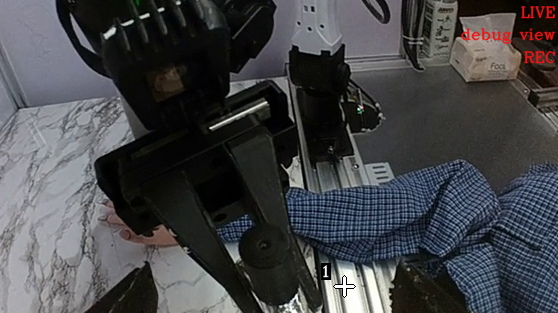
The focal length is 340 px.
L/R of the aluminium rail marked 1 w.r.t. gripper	right
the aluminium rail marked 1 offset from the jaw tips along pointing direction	17 centimetres
